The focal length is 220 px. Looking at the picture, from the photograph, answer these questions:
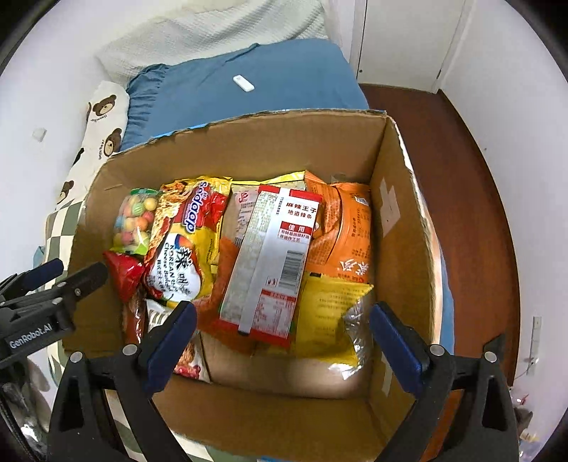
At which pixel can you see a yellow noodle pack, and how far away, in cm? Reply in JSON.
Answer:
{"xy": [185, 242], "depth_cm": 20.9}

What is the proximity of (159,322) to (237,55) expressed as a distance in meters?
1.328

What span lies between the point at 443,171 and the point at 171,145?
1.547 m

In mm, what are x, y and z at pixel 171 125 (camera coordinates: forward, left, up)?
(791, 499, 520)

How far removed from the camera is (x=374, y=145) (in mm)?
176

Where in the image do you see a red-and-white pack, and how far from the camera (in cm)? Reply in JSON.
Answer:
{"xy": [273, 263], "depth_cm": 17.3}

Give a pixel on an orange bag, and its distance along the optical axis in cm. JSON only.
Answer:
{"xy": [344, 227], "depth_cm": 18.6}

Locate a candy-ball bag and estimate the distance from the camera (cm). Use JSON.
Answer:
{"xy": [135, 222], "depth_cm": 22.1}

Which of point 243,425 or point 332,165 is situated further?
point 332,165

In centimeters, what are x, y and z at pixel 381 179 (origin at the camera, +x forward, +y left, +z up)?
(18.4, -9.2, 5.7)

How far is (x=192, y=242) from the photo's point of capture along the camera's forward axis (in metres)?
0.211

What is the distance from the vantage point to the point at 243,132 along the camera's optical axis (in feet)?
0.581

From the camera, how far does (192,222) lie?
0.217m

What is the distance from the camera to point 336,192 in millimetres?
202

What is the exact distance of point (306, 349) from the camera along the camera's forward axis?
0.155 m

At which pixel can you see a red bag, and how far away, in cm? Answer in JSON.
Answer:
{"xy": [124, 274], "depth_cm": 20.7}

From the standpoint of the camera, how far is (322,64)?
2.623ft

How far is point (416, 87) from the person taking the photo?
1.308 meters

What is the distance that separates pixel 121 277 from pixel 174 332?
19.3 cm

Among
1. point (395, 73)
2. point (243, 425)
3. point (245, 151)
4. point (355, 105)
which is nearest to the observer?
point (243, 425)

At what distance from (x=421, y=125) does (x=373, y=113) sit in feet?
5.335

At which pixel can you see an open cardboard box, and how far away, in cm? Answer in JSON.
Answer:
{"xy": [401, 220], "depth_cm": 14.3}

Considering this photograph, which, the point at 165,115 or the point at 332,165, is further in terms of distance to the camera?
the point at 165,115
